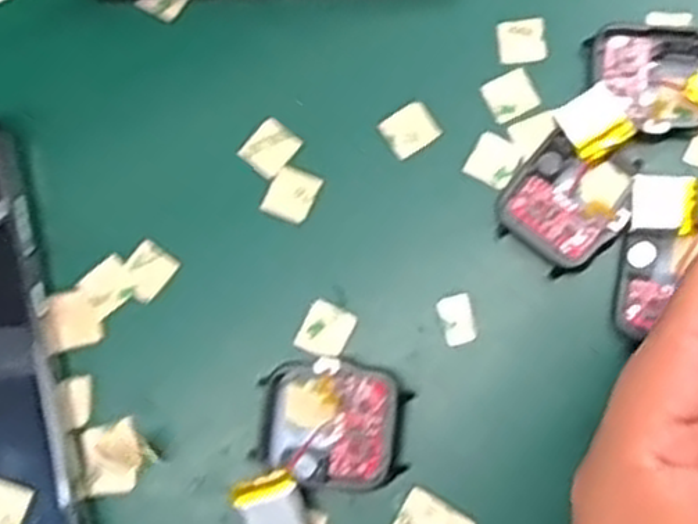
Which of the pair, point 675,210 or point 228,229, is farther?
point 228,229

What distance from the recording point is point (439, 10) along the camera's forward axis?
1.133ft

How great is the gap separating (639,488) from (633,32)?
16.4cm

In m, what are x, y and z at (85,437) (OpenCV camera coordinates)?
(-0.083, 0.055, 0.348)

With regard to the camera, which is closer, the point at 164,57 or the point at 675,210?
the point at 675,210

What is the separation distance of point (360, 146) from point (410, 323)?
6.4 centimetres

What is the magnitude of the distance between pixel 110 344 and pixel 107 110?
8.2 cm

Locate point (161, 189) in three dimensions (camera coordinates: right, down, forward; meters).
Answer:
(-0.063, -0.026, 0.356)

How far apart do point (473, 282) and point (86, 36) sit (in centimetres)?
16.5

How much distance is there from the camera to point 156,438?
0.346 metres

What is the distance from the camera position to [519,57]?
338mm

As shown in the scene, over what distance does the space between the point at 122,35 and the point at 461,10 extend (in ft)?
0.401

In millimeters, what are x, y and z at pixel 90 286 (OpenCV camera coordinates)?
(-84, 7, 354)

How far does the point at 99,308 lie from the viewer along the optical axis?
0.353 meters

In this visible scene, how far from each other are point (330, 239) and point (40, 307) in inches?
3.81

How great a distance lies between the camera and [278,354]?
13.45 inches

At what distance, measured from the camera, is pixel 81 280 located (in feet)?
1.161

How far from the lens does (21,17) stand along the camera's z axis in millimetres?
371

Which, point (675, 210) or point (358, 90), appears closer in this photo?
point (675, 210)

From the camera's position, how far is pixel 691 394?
0.235 m

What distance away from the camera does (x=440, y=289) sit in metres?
0.336
